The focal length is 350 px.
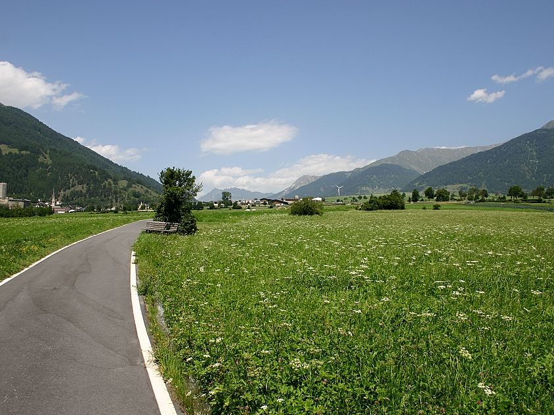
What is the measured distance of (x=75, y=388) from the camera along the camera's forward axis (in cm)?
506

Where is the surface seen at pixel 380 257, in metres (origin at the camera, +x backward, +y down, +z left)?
(-14.11, 1.98, -4.08)

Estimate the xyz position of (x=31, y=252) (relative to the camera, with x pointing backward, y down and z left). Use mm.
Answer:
(-18476, 2364, 12978)

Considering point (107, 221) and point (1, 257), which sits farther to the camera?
point (107, 221)

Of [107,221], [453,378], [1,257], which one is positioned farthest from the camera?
[107,221]

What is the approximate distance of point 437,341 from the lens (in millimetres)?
6173

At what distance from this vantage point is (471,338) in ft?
20.8

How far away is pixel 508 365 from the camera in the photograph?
539 cm

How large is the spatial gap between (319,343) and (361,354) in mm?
714

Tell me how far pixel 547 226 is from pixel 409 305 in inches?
1227

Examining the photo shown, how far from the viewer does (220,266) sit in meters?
13.1

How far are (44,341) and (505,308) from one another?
9.77 m

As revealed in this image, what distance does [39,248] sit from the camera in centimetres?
1990

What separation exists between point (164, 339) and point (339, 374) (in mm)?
3584

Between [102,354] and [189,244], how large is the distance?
45.8 ft

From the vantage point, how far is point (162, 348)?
634 centimetres

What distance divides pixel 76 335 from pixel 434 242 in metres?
17.6

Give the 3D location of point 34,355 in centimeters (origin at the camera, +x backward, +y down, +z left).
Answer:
(-615, 261, 426)

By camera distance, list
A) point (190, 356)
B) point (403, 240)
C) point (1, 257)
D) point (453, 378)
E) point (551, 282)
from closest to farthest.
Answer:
point (453, 378), point (190, 356), point (551, 282), point (1, 257), point (403, 240)

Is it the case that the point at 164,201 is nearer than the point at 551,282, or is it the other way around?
the point at 551,282

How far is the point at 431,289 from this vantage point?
9.71m

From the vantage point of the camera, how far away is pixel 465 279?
10835 millimetres

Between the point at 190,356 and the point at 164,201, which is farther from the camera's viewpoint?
the point at 164,201
